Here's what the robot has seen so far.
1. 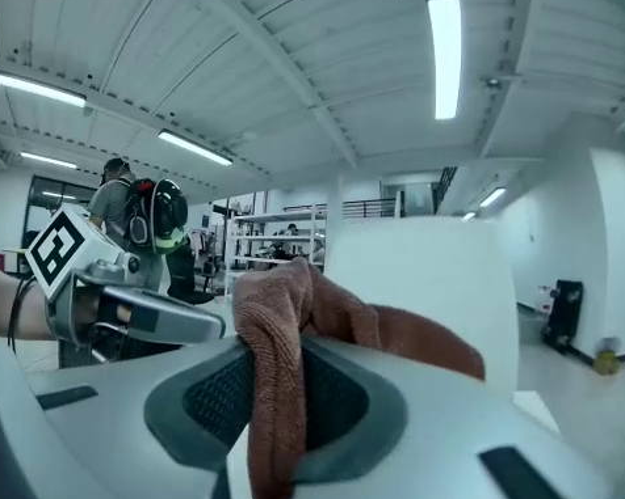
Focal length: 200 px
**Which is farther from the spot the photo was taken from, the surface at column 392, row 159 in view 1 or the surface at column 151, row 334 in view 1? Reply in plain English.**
The surface at column 392, row 159 in view 1 is further.

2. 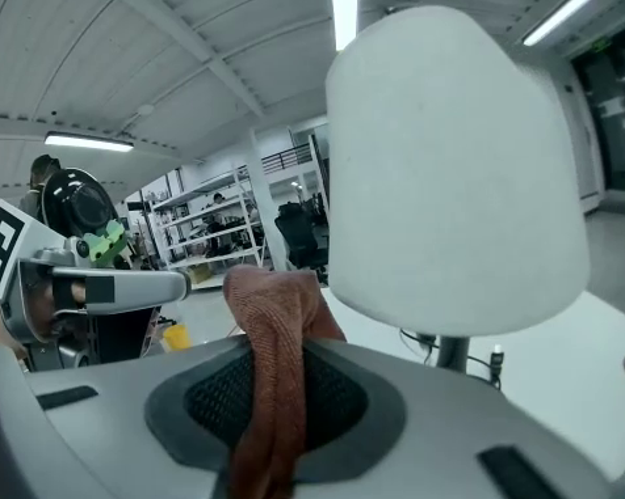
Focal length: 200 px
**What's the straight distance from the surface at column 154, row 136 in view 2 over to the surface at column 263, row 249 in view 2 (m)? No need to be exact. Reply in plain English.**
approx 2.6m

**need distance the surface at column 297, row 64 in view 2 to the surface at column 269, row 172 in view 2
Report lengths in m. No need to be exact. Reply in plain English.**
My estimate is 5.2m.

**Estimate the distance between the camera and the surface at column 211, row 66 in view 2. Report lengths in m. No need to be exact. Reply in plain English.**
It's about 1.3m away.

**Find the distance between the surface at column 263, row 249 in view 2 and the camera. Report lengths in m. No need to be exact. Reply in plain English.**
I'd estimate 3.1m.

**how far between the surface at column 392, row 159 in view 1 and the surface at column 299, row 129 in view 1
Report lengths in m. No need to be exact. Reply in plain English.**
Around 1.6m, point to point.

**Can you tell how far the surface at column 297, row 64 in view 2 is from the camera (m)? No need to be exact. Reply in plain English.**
Depth: 1.9m.

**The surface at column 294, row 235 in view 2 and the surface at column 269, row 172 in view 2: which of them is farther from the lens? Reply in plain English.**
The surface at column 269, row 172 in view 2 lies farther out.

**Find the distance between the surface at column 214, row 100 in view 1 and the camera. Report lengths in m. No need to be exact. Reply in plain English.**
Around 1.8m.

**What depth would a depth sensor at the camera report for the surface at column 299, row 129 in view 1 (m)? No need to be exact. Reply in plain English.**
Its depth is about 2.5m.

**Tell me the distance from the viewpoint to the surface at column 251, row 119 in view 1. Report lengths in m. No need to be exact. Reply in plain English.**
It's 2.2m away.

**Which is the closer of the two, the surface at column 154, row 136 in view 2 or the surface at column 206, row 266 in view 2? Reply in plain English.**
The surface at column 154, row 136 in view 2, by the look of it.

